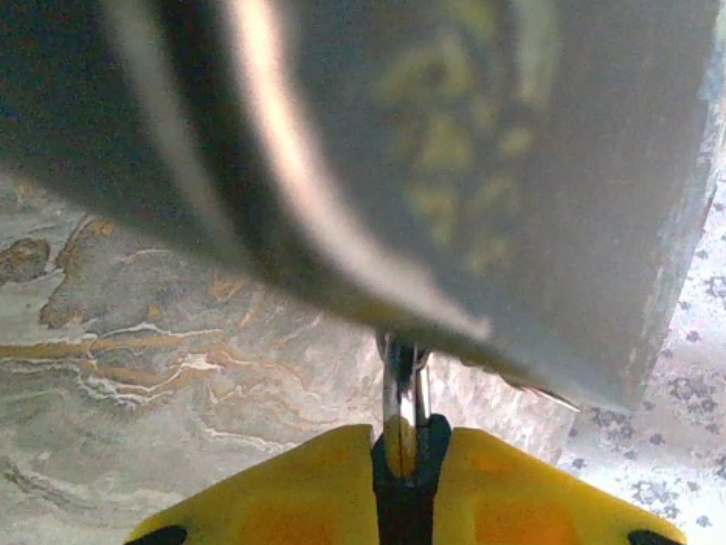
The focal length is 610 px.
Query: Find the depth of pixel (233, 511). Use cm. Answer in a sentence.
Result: From the viewpoint of this photo, pixel (233, 511) is 6.9 cm away.
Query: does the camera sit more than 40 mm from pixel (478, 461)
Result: yes
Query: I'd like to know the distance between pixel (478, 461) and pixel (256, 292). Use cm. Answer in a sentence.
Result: In the real scene, pixel (478, 461) and pixel (256, 292) are separated by 6.9 cm, point to point.
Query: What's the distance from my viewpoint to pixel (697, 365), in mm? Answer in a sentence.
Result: From where the picture was taken, pixel (697, 365) is about 636 mm away.
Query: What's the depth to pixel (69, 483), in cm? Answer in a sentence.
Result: The camera sees pixel (69, 483) at a depth of 11.0 cm.
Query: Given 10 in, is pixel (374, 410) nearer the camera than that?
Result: yes
